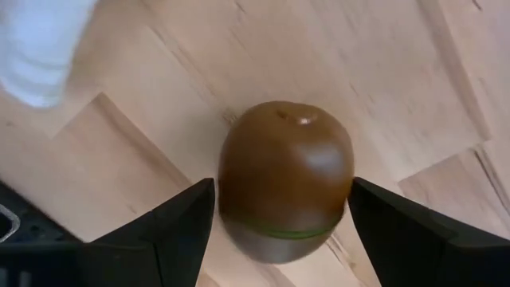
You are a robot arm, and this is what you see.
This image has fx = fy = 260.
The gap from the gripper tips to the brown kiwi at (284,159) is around 1.0 in.
